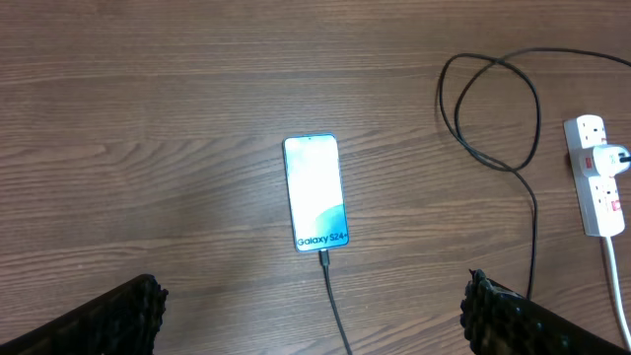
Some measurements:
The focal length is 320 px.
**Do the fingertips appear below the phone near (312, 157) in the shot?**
yes

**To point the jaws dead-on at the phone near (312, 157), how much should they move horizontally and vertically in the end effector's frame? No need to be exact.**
6 millimetres left; 98 millimetres down

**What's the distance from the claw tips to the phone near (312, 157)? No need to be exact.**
357 millimetres

